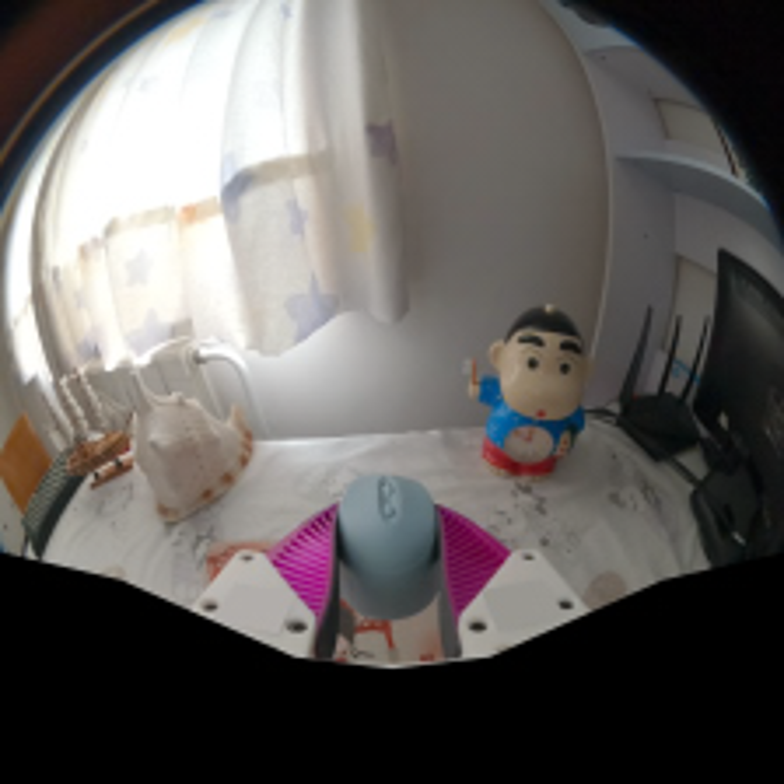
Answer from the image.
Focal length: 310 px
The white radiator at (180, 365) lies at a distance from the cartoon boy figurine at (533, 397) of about 27 in.
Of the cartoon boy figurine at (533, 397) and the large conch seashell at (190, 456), the cartoon boy figurine is taller.
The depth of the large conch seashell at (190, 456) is 13 in.
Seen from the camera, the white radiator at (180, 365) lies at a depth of 22 in.
